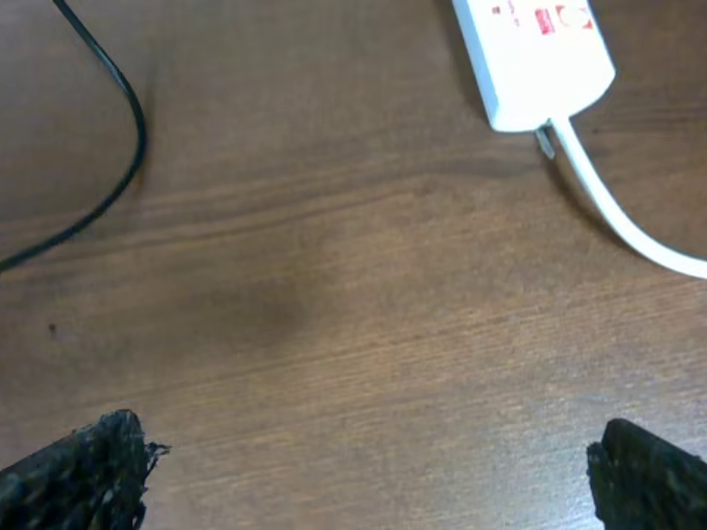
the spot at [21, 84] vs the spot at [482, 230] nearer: spot at [482, 230]
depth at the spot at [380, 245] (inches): 9.6
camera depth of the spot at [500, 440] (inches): 8.5
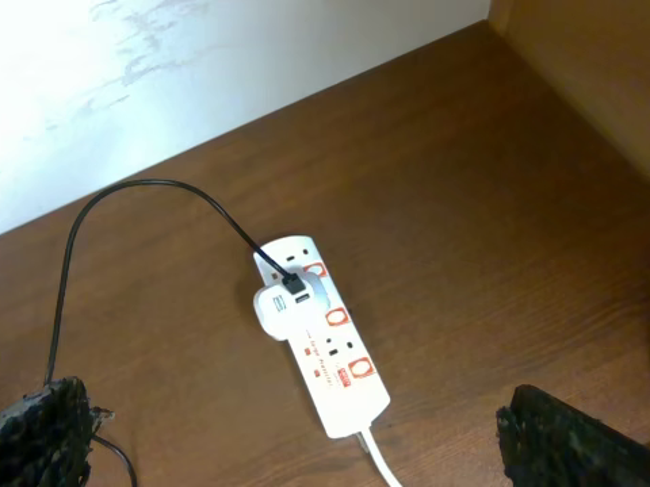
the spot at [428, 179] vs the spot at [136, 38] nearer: spot at [136, 38]
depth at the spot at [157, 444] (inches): 16.6
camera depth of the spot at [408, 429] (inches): 16.2
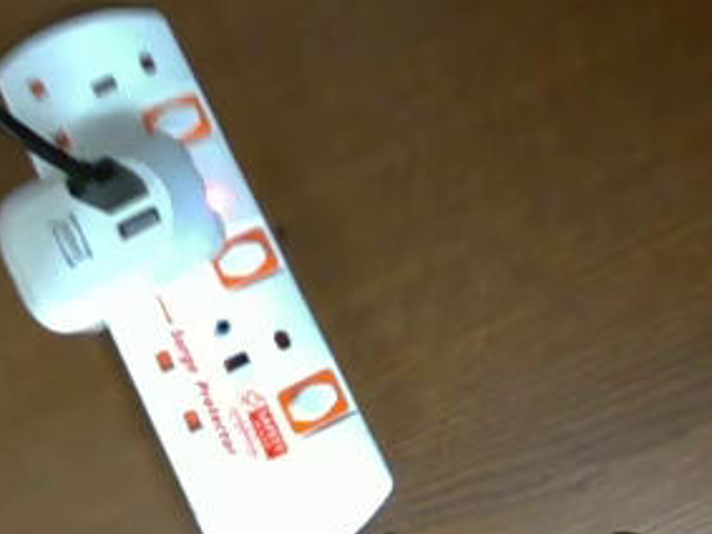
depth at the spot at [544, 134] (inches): 12.5
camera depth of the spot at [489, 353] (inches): 12.1
